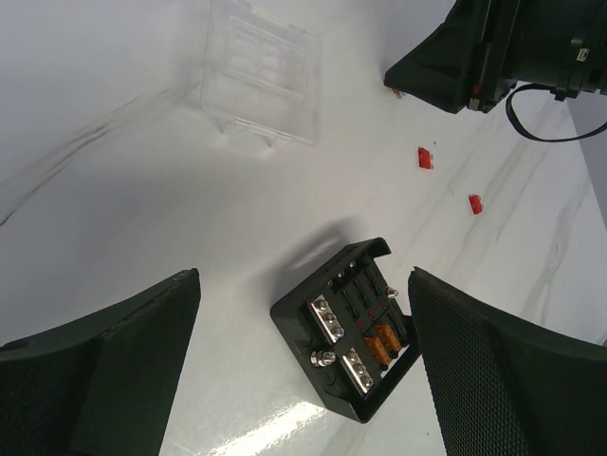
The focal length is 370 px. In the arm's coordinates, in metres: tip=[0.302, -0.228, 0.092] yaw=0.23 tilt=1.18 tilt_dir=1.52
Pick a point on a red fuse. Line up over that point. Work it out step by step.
Red fuse: at (475, 199)
Spot straight below the gripper: (212, 286)
Offset right in the image ≈ 0.270 m
Offset up in the image ≈ 0.094 m
Image right, in the arm's axes = (cos(yaw), sin(yaw)) = (cos(0.23), sin(0.23)) = (0.974, 0.228)
Image up, in the arm's axes = (-sin(yaw), cos(yaw)) = (-0.228, 0.974)
Move = offset right * image right + offset up * image up = 0.270 * (0.974, 0.228) + 0.094 * (-0.228, 0.974) = (0.242, 0.153) m
Target = tip + move = (0.302, -0.228) + (0.242, 0.153) = (0.544, -0.075) m
Distance to move = sqrt(0.242^2 + 0.153^2) = 0.286 m
Lined up already (within 0.02 m)? 0.286 >= 0.02, so no
